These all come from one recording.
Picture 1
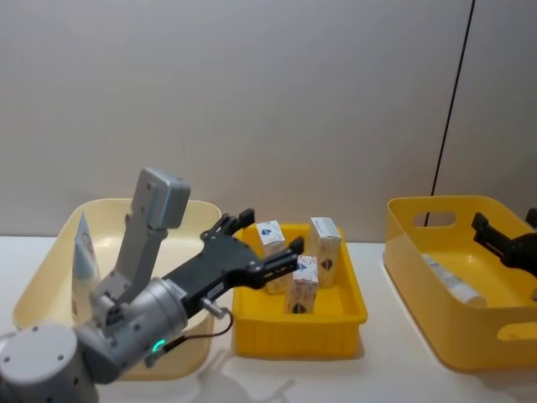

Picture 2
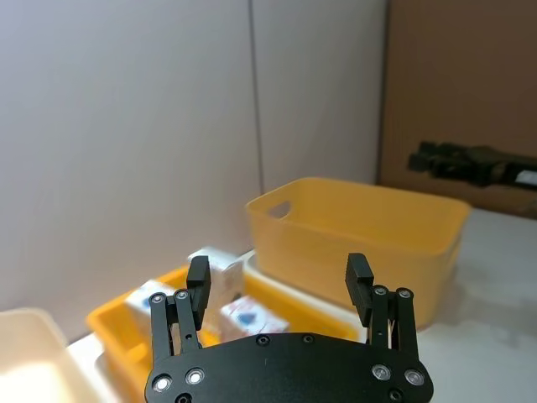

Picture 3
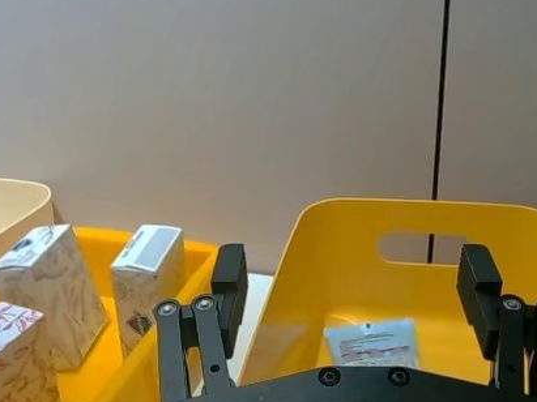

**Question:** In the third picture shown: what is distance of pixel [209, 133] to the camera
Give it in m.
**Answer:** 0.491

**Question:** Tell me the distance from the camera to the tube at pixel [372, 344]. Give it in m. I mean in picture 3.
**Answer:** 0.430

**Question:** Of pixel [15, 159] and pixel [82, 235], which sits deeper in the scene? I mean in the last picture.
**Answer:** pixel [15, 159]

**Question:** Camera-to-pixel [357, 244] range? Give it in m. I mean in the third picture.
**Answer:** 0.437

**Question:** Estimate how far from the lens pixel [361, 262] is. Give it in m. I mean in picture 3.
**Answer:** 0.443

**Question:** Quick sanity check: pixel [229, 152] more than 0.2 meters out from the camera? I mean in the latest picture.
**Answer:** yep

